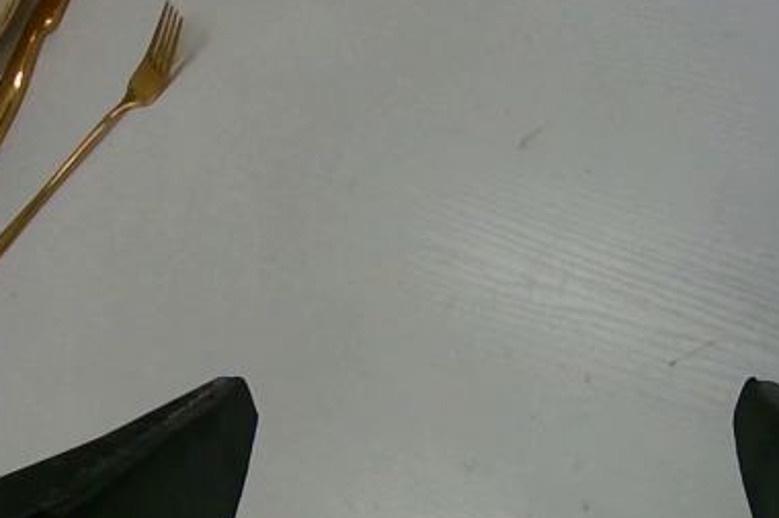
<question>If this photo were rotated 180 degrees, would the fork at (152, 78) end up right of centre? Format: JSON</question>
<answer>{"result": "yes"}</answer>
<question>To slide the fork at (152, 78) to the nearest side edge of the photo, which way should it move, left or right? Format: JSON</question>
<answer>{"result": "left"}</answer>
